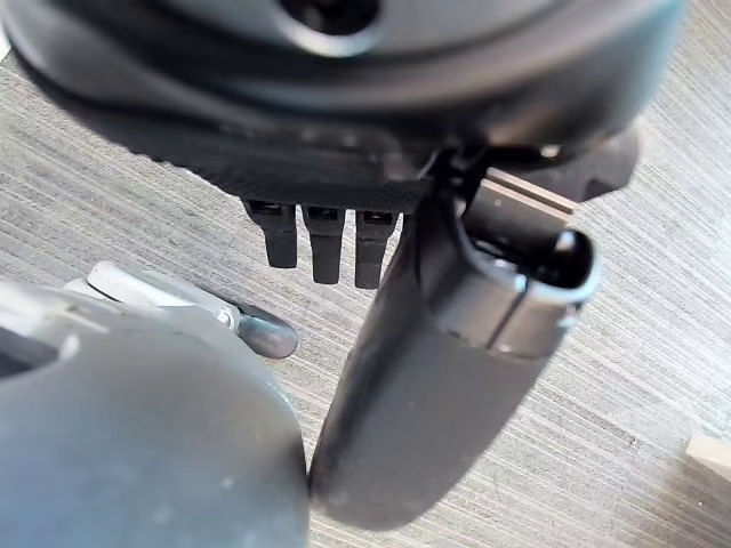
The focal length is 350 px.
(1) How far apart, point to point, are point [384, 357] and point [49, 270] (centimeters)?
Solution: I get 66.7 cm.
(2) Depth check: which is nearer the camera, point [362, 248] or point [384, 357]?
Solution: The nearer one is point [384, 357].
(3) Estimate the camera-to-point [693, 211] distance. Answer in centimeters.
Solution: The depth is 84.3 cm.
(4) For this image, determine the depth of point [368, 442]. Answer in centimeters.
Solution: It's roughly 7.7 cm from the lens.
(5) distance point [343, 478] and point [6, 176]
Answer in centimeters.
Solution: They're about 71.7 cm apart.
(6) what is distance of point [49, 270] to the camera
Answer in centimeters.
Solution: That's 51.2 cm.
